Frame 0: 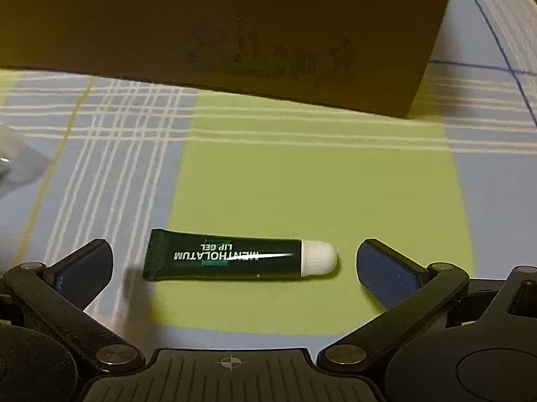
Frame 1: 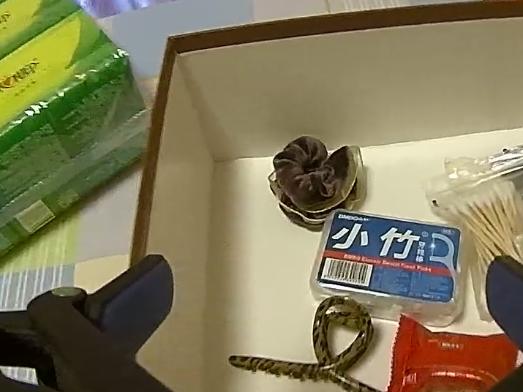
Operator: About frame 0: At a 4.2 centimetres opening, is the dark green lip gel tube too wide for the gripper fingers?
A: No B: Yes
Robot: A: No
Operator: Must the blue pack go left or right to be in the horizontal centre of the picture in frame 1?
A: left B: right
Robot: A: left
